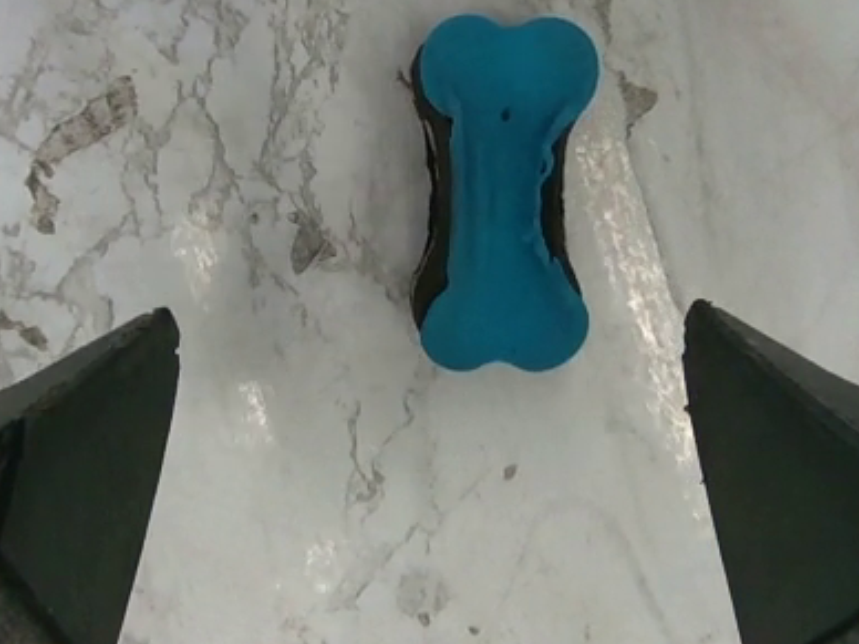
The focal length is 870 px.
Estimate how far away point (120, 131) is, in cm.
19.1
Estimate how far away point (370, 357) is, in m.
0.20
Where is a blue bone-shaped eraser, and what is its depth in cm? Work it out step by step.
Pixel: (499, 195)
Edge pixels: (504, 23), (504, 364)
Size in the image = 364 − 23 = 341 px
True size ≈ 6.9 cm
Distance = focal length × true size ÷ size in the image = 870 × 6.9 ÷ 341 = 17.6 cm
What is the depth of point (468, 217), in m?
0.17
